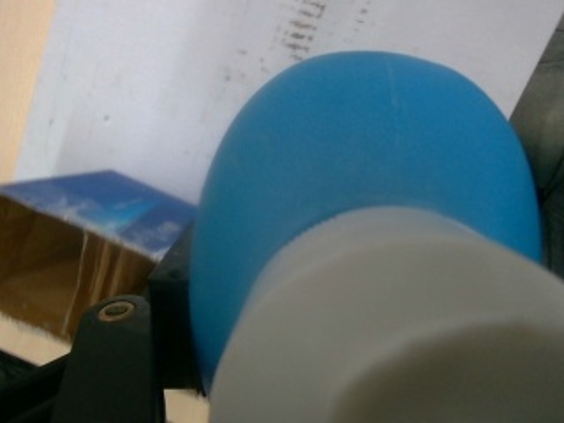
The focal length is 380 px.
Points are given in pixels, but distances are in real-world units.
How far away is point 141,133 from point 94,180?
0.082 m

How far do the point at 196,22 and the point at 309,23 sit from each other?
12.1 cm

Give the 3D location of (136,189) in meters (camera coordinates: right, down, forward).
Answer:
(-0.157, -0.024, 0.416)

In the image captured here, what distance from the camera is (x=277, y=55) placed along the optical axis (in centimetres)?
40.8

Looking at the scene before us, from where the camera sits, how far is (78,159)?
0.456 m

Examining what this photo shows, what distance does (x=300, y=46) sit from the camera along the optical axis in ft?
1.325

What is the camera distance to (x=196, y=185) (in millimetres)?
444

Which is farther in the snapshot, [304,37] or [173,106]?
[173,106]

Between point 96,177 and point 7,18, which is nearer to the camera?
point 96,177

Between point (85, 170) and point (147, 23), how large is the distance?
0.597ft

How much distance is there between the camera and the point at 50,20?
434 millimetres

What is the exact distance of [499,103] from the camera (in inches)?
15.51

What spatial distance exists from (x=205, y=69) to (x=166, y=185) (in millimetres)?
138

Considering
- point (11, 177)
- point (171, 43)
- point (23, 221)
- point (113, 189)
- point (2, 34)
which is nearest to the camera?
point (23, 221)

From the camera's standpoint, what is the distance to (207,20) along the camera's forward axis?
410 mm

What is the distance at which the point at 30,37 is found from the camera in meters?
0.444

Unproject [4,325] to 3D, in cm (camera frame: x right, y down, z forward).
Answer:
(-38.5, 15.8, 53.5)
